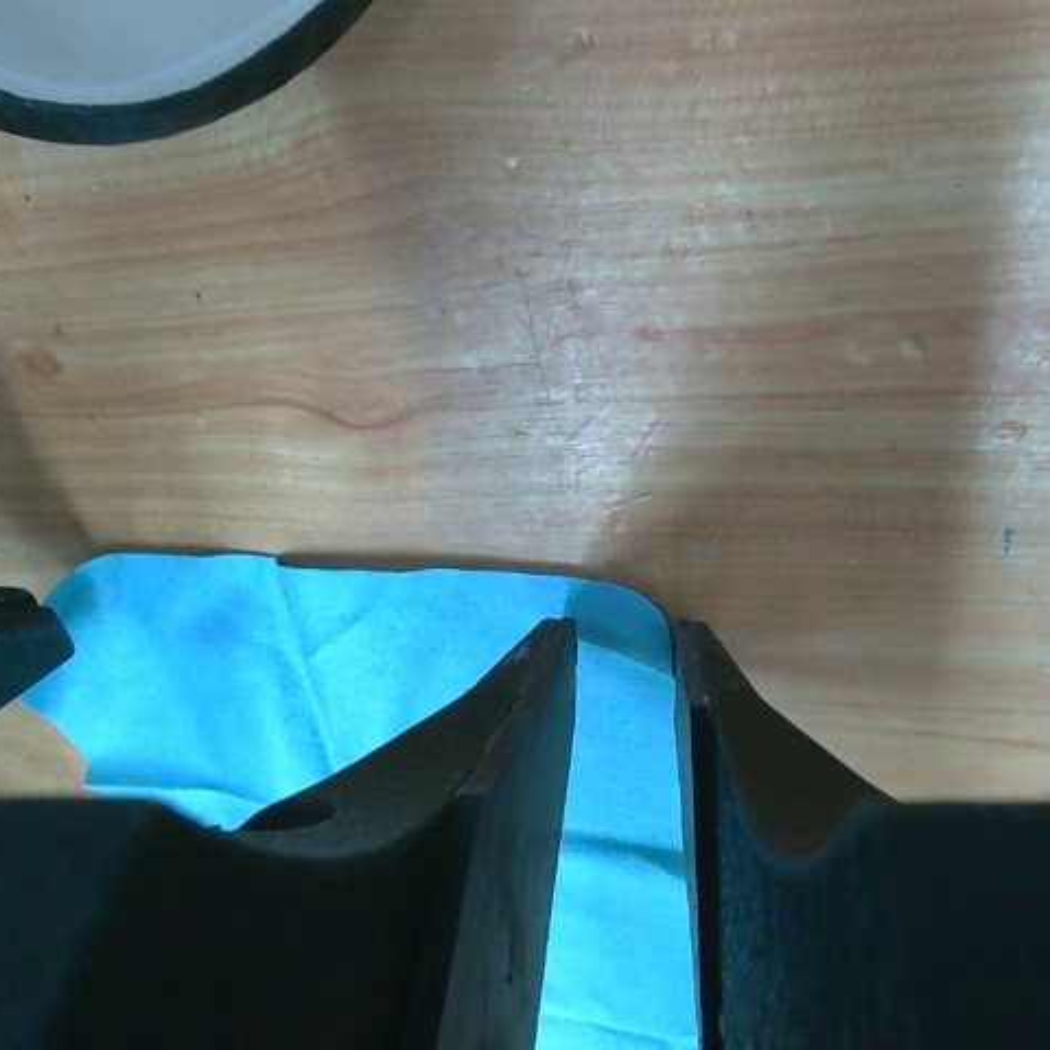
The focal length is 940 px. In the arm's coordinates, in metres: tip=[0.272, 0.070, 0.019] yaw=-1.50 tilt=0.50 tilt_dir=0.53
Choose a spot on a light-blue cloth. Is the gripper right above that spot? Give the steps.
Light-blue cloth: pixel (254, 668)
Where the gripper would land: (628, 633)
Gap right in the picture ≈ -0.072 m
Gap up in the picture ≈ -0.018 m
Picture right, in the arm's axes = (cos(yaw), sin(yaw)) = (cos(-1.50), sin(-1.50)) = (0.071, -0.997)
Picture up, in the arm's axes = (-sin(yaw), cos(yaw)) = (0.997, 0.071)
Move = gap right × picture right + gap up × picture up = -0.072 × (0.071, -0.997) + (-0.018) × (0.997, 0.071) = (-0.023, 0.071) m
Goal = tip + move = (0.272, 0.070) + (-0.023, 0.071) = (0.249, 0.141) m
Distance to move = √((-0.023)² + 0.071²) = 0.075 m
Lined up (within 0.02 m)? 0.075 ≥ 0.02, so no
